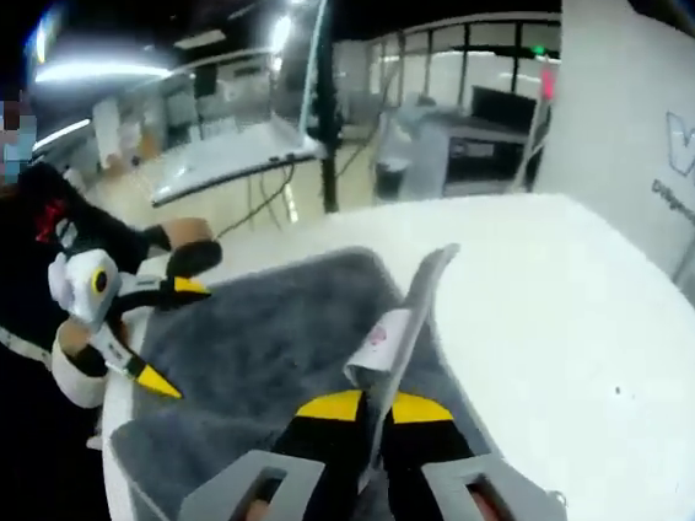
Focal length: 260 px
**Question:** How far does the camera sit from the point at (x=229, y=414)?
**Answer:** 0.185 m

**Question:** Would the point at (x=275, y=413) be farther from the viewpoint than the point at (x=365, y=403)? (Y/N)
**Answer:** Y

**Question:** Which lies at a shorter distance from the camera: the point at (x=452, y=191) or the point at (x=387, y=369)?
**Answer:** the point at (x=387, y=369)

**Question:** Which is the closer of the two, the point at (x=292, y=234) or the point at (x=361, y=317)?
**Answer:** the point at (x=361, y=317)

**Question:** Quick check: how far is the point at (x=229, y=414) from the point at (x=292, y=234)?
**Answer:** 0.288 m

**Question:** how far the point at (x=275, y=413) from the point at (x=387, y=369)
**Answer:** 0.152 m

